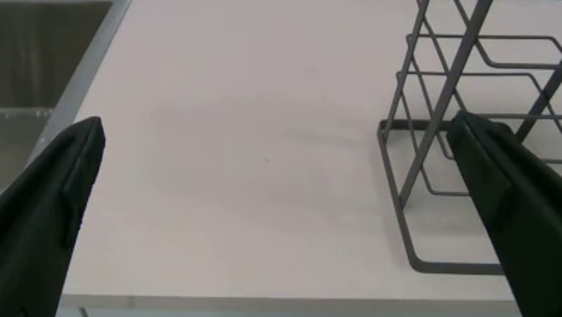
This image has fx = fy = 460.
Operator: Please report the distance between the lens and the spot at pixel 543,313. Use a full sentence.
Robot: The camera sees the spot at pixel 543,313 at a depth of 9.5 cm.
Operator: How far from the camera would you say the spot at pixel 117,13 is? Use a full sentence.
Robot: From the viewpoint of this photo, the spot at pixel 117,13 is 57.7 cm away.
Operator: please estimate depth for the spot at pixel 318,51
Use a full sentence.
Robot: The photo places the spot at pixel 318,51 at a depth of 53.2 cm.
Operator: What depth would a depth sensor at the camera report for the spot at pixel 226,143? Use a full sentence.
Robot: The spot at pixel 226,143 has a depth from the camera of 40.9 cm.
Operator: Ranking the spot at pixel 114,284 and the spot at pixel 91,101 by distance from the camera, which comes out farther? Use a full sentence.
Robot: Seen from the camera, of the spot at pixel 114,284 and the spot at pixel 91,101 the further one is the spot at pixel 91,101.
